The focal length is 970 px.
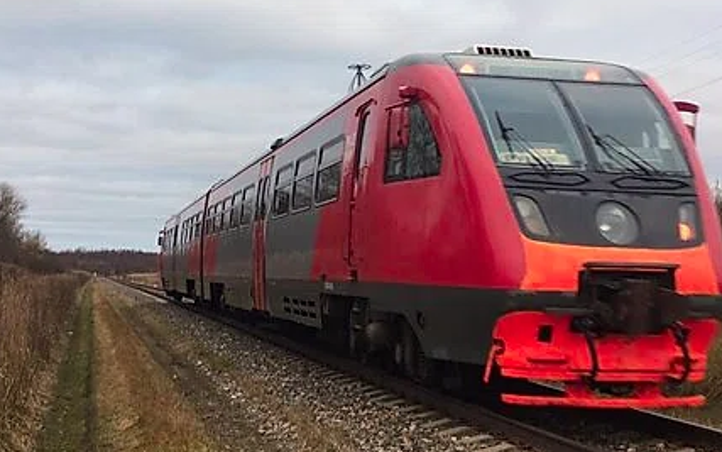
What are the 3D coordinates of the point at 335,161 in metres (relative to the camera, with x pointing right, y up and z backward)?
(-0.34, 0.86, -13.00)

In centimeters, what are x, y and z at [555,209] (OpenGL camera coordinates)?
(167, 14, -837)

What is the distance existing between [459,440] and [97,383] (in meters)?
7.58

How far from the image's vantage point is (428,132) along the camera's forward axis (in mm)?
9590

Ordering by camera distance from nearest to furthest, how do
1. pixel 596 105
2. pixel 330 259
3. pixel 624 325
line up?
1. pixel 624 325
2. pixel 596 105
3. pixel 330 259

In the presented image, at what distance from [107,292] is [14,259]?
31.6 feet

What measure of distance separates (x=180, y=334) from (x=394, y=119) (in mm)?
13836

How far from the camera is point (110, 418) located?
1109 centimetres

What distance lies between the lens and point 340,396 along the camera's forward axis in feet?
38.7

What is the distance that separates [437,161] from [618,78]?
2.24 metres

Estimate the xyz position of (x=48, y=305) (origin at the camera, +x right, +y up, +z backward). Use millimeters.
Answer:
(-7080, -1798, -21630)

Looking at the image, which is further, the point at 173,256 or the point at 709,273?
the point at 173,256

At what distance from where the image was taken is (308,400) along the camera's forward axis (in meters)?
11.7

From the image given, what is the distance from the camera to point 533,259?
8086 mm

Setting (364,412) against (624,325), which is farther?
(364,412)

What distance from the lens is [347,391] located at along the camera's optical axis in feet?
39.9

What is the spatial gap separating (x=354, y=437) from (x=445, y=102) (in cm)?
334

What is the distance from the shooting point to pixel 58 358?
18035 mm

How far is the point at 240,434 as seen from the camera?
32.6ft

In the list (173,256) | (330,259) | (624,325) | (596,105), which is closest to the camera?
(624,325)

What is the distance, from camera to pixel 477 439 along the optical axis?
8.64 metres

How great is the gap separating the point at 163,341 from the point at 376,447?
44.8ft

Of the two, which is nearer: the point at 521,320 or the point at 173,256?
the point at 521,320
